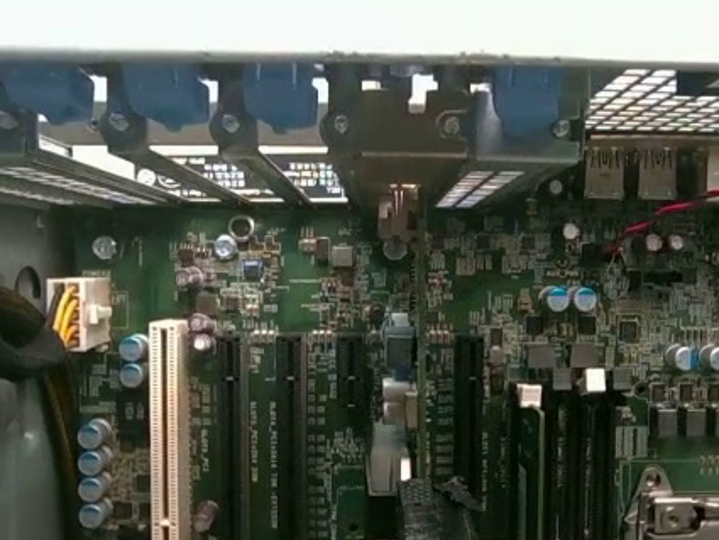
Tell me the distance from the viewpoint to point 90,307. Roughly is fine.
Approximately 0.22 meters.
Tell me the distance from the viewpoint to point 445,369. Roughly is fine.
Approximately 0.23 meters.
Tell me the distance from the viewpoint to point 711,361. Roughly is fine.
Approximately 0.22 meters.
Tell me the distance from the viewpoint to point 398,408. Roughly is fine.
Approximately 0.17 meters.
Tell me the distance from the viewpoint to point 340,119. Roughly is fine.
Approximately 0.12 meters.
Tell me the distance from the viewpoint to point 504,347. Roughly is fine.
Approximately 0.23 meters.
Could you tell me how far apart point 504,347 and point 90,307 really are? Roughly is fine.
Approximately 0.14 meters.
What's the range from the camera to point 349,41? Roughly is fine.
Approximately 0.08 meters.
